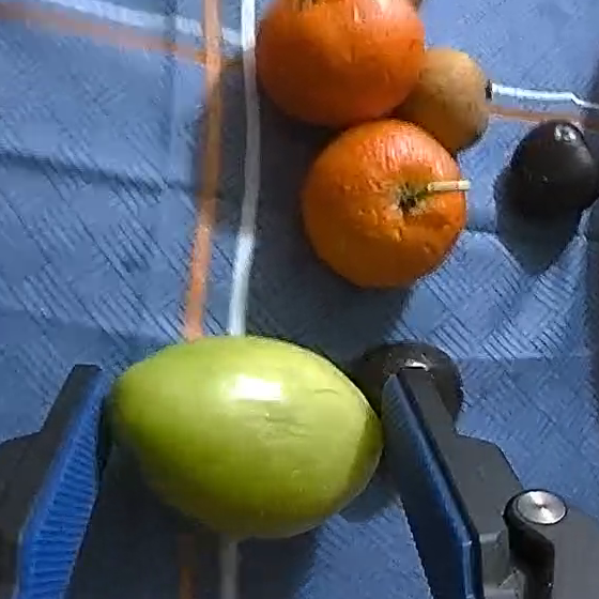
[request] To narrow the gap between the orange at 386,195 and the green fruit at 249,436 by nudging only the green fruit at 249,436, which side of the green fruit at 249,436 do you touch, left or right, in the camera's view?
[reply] Left.
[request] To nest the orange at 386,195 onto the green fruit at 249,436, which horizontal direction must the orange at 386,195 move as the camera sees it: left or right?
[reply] Left.
